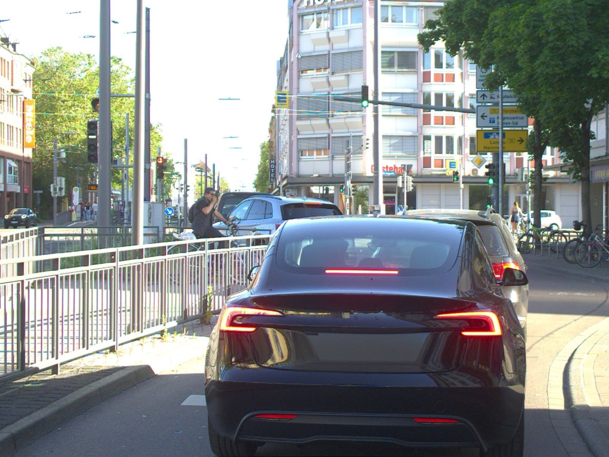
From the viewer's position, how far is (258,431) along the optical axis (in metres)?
6.88

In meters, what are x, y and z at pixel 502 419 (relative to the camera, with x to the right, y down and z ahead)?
(1.04, 0.99, 6.83)

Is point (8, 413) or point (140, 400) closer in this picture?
point (8, 413)

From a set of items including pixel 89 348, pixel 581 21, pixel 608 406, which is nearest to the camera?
pixel 608 406

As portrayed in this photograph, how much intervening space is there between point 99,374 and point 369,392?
4.23 meters

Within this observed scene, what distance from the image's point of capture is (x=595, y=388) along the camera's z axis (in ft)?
35.5

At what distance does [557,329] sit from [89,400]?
802cm

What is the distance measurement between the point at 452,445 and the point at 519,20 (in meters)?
24.5

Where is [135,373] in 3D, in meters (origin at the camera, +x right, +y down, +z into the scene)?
(-1.38, 1.18, 10.66)

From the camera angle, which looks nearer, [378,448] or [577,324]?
[378,448]

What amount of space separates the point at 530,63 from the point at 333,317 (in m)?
28.2

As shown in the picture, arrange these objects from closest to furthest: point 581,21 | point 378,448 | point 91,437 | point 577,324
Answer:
point 378,448 < point 91,437 < point 577,324 < point 581,21

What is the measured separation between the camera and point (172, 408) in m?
9.71

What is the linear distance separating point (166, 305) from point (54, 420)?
4489 mm

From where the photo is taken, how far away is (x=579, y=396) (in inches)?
409

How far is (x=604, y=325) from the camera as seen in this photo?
1644 cm

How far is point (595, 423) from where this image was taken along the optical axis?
9.16 metres

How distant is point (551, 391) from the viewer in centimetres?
1062

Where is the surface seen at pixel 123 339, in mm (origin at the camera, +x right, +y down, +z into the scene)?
(-1616, 984, 11678)

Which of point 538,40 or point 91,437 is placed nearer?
point 91,437

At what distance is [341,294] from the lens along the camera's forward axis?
22.5 ft

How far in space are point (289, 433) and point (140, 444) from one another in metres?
1.78

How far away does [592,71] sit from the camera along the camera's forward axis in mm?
34179
